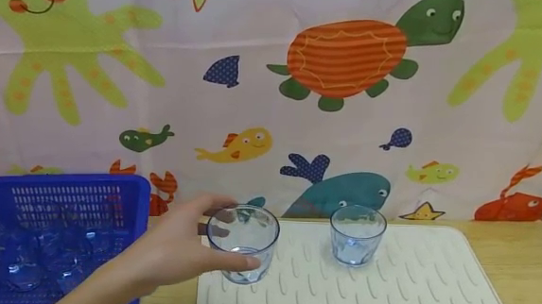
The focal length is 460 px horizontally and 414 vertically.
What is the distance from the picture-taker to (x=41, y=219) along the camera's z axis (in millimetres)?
642

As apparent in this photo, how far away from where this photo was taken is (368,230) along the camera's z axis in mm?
687

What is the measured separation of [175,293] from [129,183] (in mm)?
198

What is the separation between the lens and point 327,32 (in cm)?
59.1

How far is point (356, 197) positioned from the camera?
76.1cm

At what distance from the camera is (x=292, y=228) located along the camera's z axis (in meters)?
0.745

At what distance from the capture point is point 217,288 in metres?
0.618

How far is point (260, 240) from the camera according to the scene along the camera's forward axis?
0.507m

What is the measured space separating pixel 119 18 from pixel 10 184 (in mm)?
334

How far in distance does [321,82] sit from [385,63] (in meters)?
0.080

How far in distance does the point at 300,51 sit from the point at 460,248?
0.404m

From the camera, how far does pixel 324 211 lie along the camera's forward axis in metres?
0.766

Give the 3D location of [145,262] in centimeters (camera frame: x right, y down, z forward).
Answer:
(-10.2, 10.1, 36.0)

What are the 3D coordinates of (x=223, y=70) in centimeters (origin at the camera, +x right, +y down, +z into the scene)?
(-6.1, -11.6, 60.5)

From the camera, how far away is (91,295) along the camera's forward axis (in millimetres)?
328

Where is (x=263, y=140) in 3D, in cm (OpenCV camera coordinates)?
(-1.2, -1.8, 68.3)
